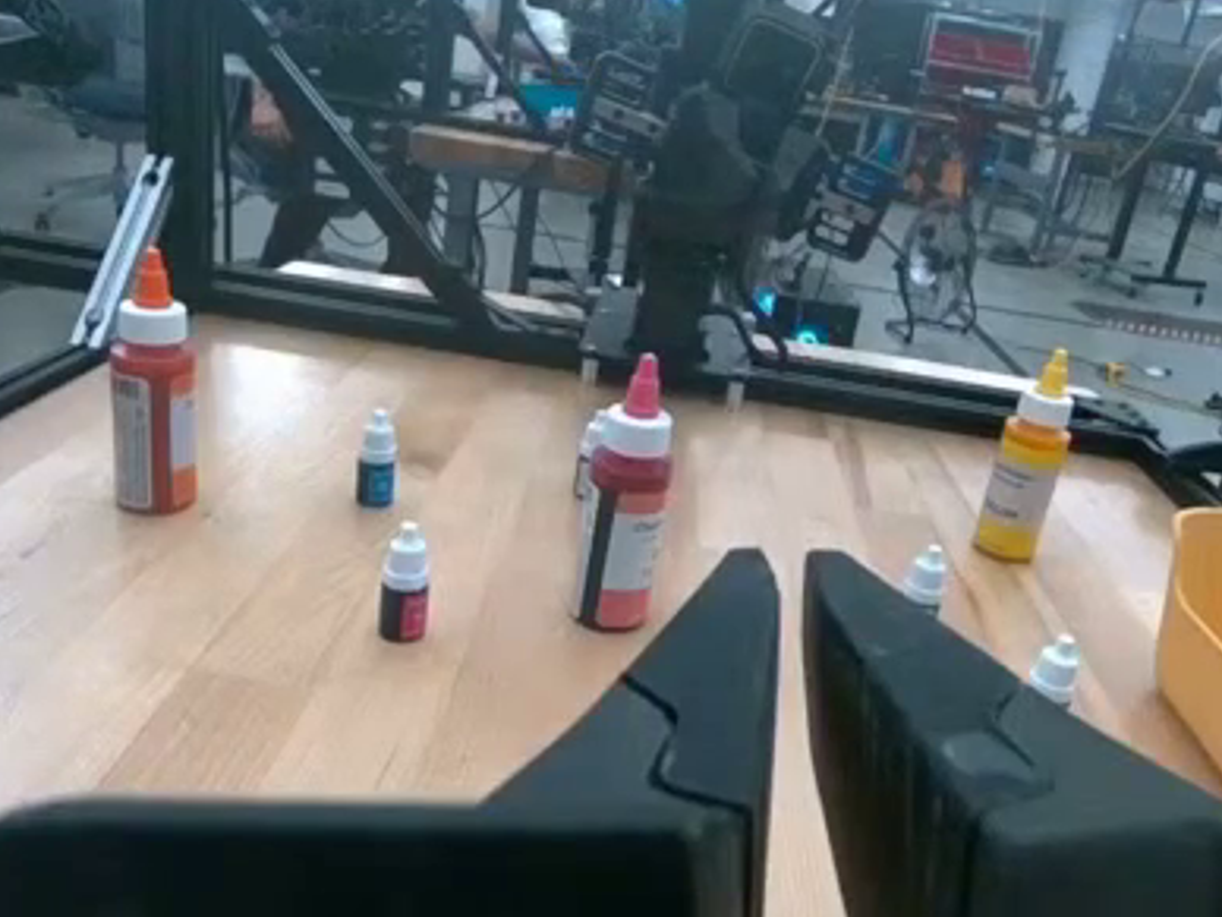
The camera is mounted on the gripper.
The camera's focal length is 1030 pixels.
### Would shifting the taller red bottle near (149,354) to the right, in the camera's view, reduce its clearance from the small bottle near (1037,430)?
yes

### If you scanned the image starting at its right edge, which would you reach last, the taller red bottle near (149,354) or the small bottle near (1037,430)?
the taller red bottle

